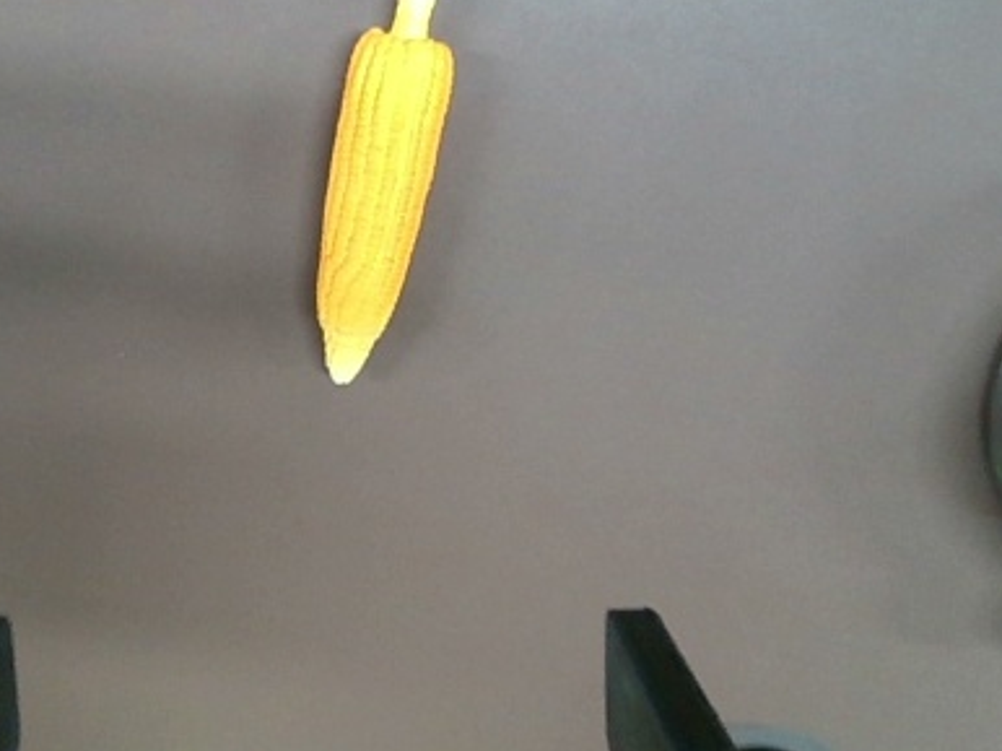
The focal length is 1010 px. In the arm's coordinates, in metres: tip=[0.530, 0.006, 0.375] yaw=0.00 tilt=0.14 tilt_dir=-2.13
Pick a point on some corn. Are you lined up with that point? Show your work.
Corn: pixel (401, 79)
Going straight down, the gripper lands at: (399, 227)
Offset right in the picture ≈ 0.001 m
Offset up in the picture ≈ 0.069 m
Picture right, in the arm's axes = (cos(yaw), sin(yaw)) = (cos(0.00), sin(0.00)) = (1.000, 0.000)
Picture up, in the arm's axes = (-sin(yaw), cos(yaw)) = (0.000, 1.000)
Move = offset right · picture right + offset up · picture up = 0.001 · (1.000, 0.000) + 0.069 · (0.000, 1.000) = (0.001, 0.069) m
New position = tip + move = (0.530, 0.006) + (0.001, 0.069) = (0.531, 0.075) m
Length of the move = √(0.001² + 0.069²) = 0.069 m
Lined up (within 0.02 m)? 0.069 ≥ 0.02, so no
